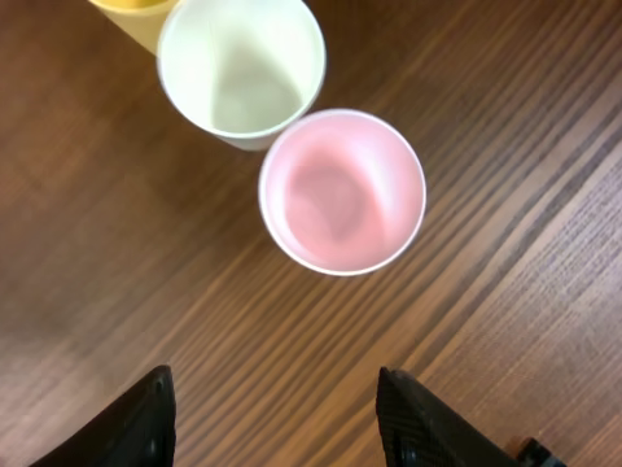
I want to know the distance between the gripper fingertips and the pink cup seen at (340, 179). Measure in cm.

19.4

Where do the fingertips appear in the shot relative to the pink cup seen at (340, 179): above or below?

below

